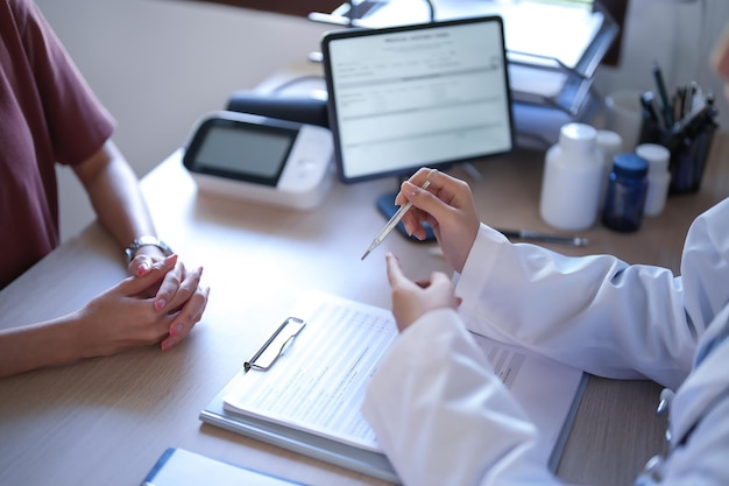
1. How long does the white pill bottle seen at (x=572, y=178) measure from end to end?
~13 centimeters
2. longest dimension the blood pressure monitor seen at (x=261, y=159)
~18 centimeters
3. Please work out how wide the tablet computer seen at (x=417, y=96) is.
~22 centimeters
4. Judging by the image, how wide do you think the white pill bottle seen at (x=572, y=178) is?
~7 centimeters
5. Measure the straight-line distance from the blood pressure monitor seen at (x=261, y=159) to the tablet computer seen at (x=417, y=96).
~21 centimeters
